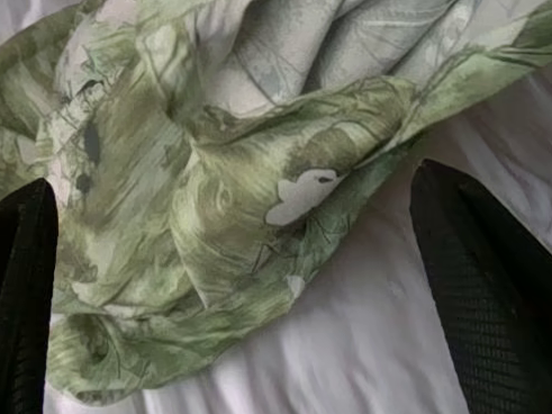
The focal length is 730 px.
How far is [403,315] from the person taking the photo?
0.65 metres

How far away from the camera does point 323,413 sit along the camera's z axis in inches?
23.02

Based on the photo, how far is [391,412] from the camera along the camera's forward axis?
617 millimetres

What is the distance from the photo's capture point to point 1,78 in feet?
1.65

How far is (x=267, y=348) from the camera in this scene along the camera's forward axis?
57.7cm

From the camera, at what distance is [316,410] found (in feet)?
1.91

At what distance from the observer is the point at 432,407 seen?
2.088 feet

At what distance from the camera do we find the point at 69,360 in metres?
0.47
